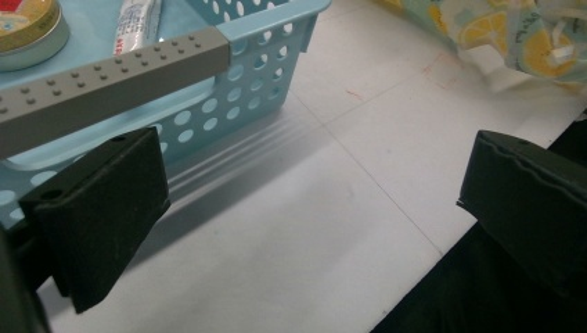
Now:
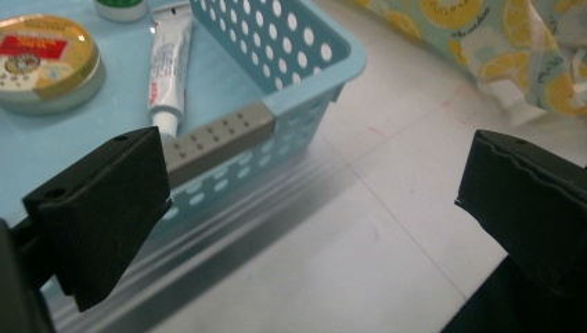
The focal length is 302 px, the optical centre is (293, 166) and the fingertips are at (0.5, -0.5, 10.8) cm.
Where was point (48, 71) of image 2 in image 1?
[2, 23]
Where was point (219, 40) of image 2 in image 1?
[192, 5]
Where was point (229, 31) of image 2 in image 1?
out of view
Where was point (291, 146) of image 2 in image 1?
[261, 101]
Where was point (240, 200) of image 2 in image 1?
[208, 158]
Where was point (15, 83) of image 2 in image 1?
out of view
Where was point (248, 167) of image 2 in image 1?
[215, 118]
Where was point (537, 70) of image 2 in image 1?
[515, 29]
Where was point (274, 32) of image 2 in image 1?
out of view
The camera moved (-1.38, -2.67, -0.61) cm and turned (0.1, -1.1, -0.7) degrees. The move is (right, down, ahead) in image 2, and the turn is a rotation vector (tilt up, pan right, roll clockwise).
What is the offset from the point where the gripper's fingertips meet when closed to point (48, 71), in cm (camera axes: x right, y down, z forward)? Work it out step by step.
In image 1: (2, 23)
Lens distortion: small
With the camera's turn undone = (2, 23) rotated by (-0.1, 1.1, 0.7) degrees = (15, 23)
Shift in y = 23 - 71 = -48 px
Pixels from centre = 23 - 166 = -143 px
Depth = (focal length × move down - pixels from centre × move ahead) / shift = (302 × (-2.67) - (-143) × (-0.61)) / (-48) = (-806.34 - 87.23) / (-48) = -893.57 / (-48) = 18.6 cm
Right of the camera ≈ -15.3 cm
Down from the camera ≈ -5.9 cm
From the fingertips = (right, down, depth) - fingertips = (-15.3, -5.9, 18.6) - (0.5, -0.5, 10.8) = (-15.8, -5.4, 7.8) cm
Between the fingers? no
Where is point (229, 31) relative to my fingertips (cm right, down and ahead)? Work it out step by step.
In image 1: out of view, so can't triangulate
Estimated depth ≈ 22.9 cm
Right of the camera = (x - centre x) × depth / focal length = (229 - 293) × 22.9 / 302 = -4.9 cm
Down from the camera = (y - centre y) × depth / focal length = (31 - 166) × 22.9 / 302 = -10.2 cm
From the fingertips = (right, down, depth) - fingertips = (-4.9, -10.2, 22.9) - (0.5, -0.5, 10.8) = (-5.4, -9.7, 12.1) cm
Between the fingers? no
